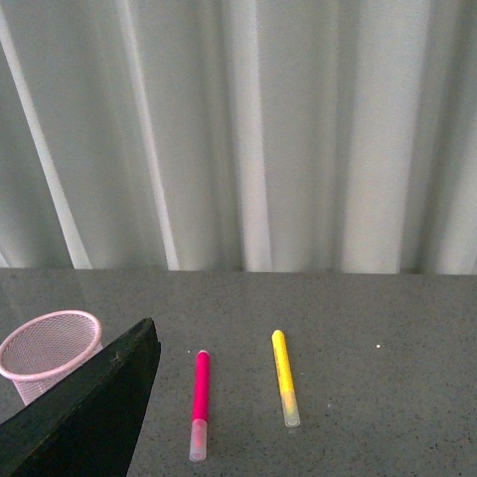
Prompt: Is the pink pen right of the gripper or left of it?
Response: Relative to the end effector, the pink pen falls on the left.

Prompt: Robot, how far up or down in your own frame do you need to shift to line up with the pink pen? (in centimetres)
Response: The up/down move of the end effector in its own frame that lines it up with the pink pen is 28.5 cm down.

Prompt: Measured only along the gripper's pointing direction, how far away from the fingertips is the pink pen? (in centimetres)
Response: In the pointing direction, the distance still to close between the jaws and the pink pen is 25.0 cm.

